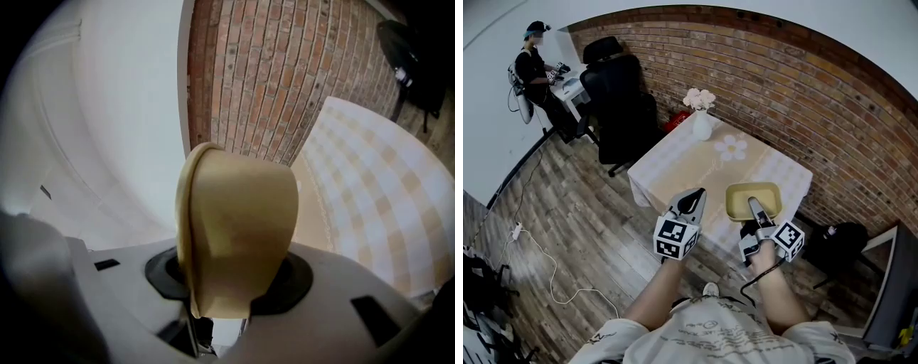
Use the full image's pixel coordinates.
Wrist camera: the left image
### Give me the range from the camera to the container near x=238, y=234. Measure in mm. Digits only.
59

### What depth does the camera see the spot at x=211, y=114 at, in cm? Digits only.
62.4

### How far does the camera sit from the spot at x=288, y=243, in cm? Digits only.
5.9

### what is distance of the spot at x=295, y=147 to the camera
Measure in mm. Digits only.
638

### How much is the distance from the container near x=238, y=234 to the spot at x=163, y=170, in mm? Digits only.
1038

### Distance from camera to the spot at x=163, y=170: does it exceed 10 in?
Yes.

